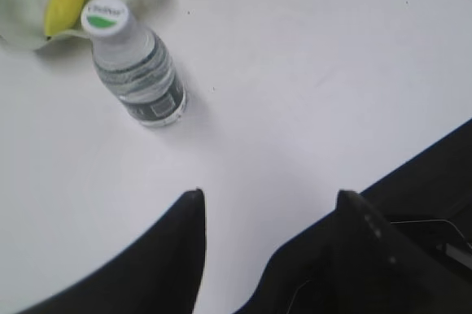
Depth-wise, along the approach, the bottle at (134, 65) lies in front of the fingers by 19cm.
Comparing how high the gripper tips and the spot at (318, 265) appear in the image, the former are higher.
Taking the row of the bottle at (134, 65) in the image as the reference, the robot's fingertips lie below it.
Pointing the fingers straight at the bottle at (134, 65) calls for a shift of 10cm to the left and 0cm up.
